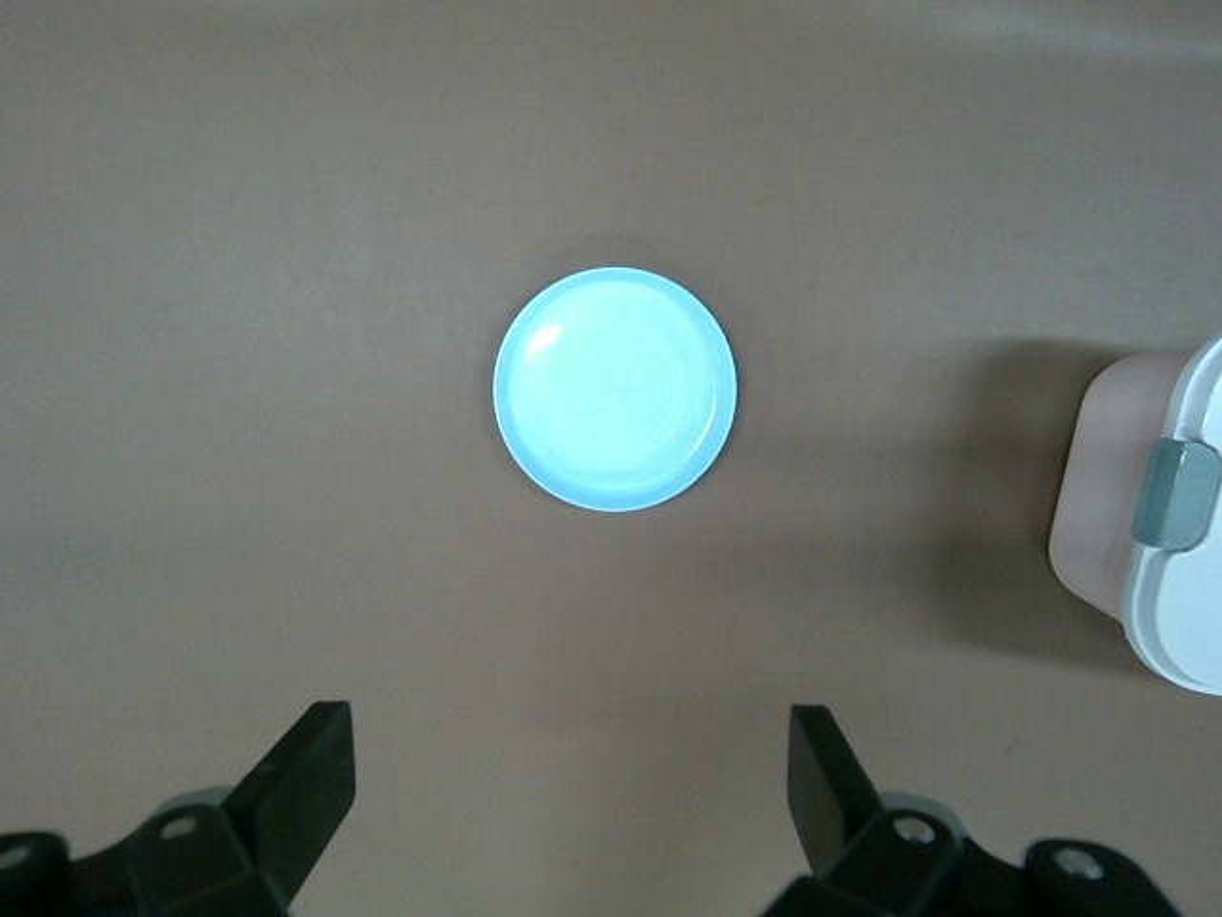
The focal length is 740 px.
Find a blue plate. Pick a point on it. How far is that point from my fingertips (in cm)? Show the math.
Where the fingertips would meet: at (570, 746), depth ≈ 16.4 cm
Blue plate: at (615, 388), depth ≈ 57.9 cm
Forward = object depth - fingertip depth = 57.9 - 16.4 = 41.5 cm
Right of the fingertips ≈ 0.9 cm
Down from the fingertips ≈ -12.3 cm
Straight-line distance = √(forward² + right² + down²) = √(41.5² + 0.9² + (-12.3)²) = 43.3 cm
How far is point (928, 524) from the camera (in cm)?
59.8
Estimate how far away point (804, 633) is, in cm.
61.0
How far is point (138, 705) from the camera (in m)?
0.620
